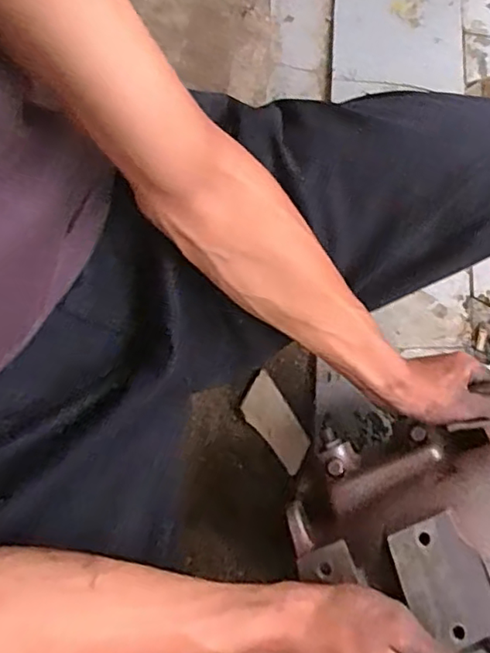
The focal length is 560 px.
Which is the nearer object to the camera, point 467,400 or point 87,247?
point 87,247

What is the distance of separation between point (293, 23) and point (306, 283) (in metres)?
0.548

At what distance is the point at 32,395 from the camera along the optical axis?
44.3cm

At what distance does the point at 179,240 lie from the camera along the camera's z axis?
0.384 metres

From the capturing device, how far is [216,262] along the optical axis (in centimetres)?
39.1

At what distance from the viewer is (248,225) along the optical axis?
0.376 meters

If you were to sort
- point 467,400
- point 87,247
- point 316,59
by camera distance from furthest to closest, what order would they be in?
point 316,59, point 467,400, point 87,247

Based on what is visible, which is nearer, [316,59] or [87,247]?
[87,247]

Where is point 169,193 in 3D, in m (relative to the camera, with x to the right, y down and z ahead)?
(-0.043, -0.084, 0.345)

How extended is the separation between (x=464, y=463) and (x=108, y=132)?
0.389 metres

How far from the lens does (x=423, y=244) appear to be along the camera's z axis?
427mm

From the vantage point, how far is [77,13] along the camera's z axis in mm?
245

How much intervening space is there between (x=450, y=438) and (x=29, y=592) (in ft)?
1.112

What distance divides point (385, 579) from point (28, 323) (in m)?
0.317

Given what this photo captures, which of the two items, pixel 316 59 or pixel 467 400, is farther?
pixel 316 59

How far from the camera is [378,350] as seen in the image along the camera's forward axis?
18.07 inches

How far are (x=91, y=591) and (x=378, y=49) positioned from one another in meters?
0.688

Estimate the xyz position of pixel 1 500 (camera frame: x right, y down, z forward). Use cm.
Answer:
(-15.1, 10.5, 45.0)

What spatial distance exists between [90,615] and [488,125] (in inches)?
16.47

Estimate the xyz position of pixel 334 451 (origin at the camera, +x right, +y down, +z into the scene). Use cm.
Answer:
(9.0, 11.0, 55.0)

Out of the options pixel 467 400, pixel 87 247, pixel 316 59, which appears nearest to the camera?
pixel 87 247

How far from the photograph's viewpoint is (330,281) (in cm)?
42.3

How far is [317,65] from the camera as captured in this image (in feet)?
2.470
